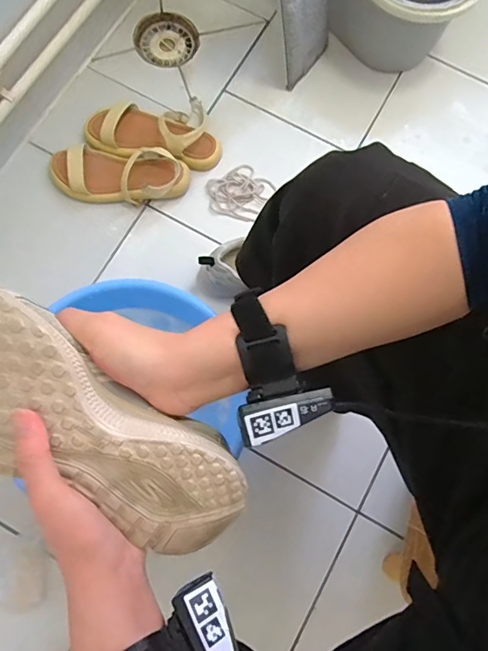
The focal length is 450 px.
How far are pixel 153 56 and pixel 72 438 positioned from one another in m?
0.95

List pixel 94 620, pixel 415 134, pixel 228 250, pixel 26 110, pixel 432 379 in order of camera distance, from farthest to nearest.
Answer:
pixel 415 134
pixel 26 110
pixel 228 250
pixel 432 379
pixel 94 620

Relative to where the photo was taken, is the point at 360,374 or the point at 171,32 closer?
the point at 360,374

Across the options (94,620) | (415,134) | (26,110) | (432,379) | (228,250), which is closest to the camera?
(94,620)

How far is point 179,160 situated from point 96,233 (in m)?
0.26

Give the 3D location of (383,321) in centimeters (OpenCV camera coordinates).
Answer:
(9.4, -0.3, 30.5)

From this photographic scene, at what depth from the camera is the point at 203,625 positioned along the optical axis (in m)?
0.29

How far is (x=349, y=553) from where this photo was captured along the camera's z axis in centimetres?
76.9

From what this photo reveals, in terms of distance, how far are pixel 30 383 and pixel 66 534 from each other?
0.10 m

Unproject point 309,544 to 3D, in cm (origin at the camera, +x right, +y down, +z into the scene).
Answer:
(11.2, 37.4, 77.1)

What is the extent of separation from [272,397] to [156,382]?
8.2 cm

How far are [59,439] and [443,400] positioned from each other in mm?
300

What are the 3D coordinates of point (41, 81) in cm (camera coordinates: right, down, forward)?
(-39.3, -47.5, 87.7)

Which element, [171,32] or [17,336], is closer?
[17,336]

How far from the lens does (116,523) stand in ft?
1.00

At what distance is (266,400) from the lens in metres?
0.32

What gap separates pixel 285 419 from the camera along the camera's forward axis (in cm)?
31.8

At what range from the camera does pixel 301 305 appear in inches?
11.94

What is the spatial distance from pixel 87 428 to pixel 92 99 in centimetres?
84.6

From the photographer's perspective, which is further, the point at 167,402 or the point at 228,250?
the point at 228,250

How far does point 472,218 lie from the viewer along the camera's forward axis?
0.937ft

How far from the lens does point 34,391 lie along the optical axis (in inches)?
11.30

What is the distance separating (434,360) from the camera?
378 millimetres
